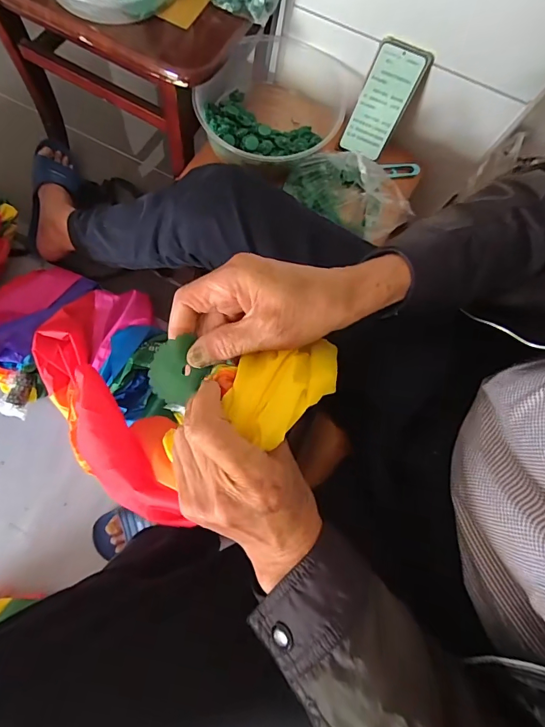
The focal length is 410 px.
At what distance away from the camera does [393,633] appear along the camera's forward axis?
0.284 m

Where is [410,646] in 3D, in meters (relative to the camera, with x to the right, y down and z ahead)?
(0.086, 0.182, 0.287)

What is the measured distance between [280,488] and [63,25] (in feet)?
2.243

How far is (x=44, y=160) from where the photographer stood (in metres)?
0.805

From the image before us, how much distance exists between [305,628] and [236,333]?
7.81 inches

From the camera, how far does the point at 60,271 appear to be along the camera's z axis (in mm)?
808

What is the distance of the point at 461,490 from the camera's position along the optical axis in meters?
0.358

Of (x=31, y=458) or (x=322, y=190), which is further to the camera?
(x=31, y=458)

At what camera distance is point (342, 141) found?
684 mm

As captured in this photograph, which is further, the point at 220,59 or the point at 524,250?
the point at 220,59

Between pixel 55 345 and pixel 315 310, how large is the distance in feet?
2.128

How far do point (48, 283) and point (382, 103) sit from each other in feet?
2.299

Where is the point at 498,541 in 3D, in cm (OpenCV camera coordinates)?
(15.7, 12.4, 31.6)

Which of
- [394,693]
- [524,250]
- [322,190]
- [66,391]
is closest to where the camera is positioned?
[394,693]

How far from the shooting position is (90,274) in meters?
0.858

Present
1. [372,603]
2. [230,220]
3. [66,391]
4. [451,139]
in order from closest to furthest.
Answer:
[372,603] < [230,220] < [451,139] < [66,391]

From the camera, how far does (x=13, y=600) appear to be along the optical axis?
27.38 inches

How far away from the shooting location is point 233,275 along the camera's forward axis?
0.886 ft

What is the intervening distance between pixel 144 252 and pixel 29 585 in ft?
2.091

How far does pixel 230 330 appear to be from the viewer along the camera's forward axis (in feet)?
0.936

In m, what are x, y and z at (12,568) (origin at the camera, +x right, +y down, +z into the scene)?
(-0.487, 0.378, 0.729)

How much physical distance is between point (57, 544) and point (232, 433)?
70.7 centimetres

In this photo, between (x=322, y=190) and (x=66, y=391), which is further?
(x=66, y=391)
